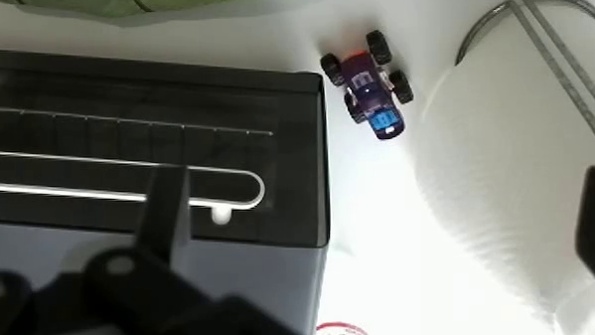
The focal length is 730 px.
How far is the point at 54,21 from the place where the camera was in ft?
1.883

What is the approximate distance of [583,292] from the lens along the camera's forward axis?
0.358 meters

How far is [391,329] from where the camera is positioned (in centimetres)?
77.4

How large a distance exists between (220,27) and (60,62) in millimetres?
131

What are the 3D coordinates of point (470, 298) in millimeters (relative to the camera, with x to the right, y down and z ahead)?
(170, 129, 749)

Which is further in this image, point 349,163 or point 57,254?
point 349,163

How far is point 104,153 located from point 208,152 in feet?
0.233

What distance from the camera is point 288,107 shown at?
54.5cm

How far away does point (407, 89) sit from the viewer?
0.595 meters

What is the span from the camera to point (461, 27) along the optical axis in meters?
0.581

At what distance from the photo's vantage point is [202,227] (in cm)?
44.5

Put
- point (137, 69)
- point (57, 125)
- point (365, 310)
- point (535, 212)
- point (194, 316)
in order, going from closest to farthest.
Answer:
point (194, 316), point (535, 212), point (57, 125), point (137, 69), point (365, 310)

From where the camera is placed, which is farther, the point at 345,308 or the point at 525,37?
the point at 345,308

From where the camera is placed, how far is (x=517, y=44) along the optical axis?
1.734 ft

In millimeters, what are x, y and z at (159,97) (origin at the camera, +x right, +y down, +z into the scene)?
(-106, -53, 549)

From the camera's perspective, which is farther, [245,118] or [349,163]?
[349,163]

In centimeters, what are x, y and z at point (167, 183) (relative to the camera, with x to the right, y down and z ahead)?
(-2.6, 0.3, 14.6)

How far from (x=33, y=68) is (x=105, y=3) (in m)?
0.078

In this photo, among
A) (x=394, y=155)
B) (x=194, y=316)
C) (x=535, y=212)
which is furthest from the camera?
(x=394, y=155)

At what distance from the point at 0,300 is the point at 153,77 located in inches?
18.72

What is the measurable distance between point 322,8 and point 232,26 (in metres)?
0.073

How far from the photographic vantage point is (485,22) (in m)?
0.577

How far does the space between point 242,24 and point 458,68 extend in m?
0.176
